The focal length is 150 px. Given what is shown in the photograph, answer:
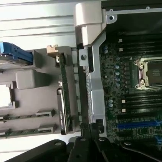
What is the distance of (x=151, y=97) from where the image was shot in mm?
354

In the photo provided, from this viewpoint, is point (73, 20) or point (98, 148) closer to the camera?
point (98, 148)

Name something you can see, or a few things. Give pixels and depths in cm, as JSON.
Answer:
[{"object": "ram sticks", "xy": [21, 116], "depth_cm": 35.9}]

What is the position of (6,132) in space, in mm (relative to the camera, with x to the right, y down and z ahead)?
(-173, 120, 347)

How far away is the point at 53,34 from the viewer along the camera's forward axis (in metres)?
0.37

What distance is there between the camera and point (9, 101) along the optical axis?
34.9 cm

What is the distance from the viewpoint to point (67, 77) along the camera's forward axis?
0.36 metres

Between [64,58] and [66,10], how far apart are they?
134 millimetres

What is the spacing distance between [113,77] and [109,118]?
9.9cm

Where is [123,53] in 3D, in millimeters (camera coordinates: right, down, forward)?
(98, -64, 351)

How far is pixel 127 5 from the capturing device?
0.668 ft

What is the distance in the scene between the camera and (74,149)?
0.09 metres

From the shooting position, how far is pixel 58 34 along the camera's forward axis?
1.208 feet

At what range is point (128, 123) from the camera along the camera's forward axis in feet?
1.17

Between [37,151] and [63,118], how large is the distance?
204 millimetres

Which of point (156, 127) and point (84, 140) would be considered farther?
point (156, 127)

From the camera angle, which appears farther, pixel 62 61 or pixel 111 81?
pixel 111 81

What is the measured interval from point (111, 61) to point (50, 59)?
144 millimetres
